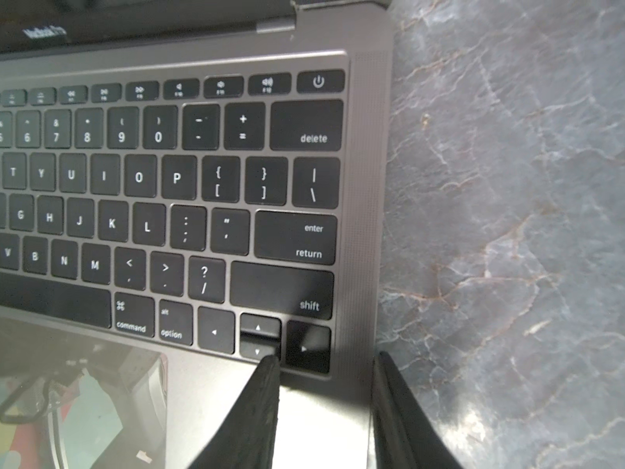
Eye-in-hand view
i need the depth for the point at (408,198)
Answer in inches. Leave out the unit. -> 3.7
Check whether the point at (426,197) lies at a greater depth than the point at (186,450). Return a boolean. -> False
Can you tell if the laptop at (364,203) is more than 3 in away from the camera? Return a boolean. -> True
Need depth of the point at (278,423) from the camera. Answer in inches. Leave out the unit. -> 4.1
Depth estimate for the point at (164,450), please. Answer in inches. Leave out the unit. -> 4.9
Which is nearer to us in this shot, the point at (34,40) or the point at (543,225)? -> point at (543,225)
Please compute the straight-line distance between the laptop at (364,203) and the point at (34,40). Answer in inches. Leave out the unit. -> 6.6
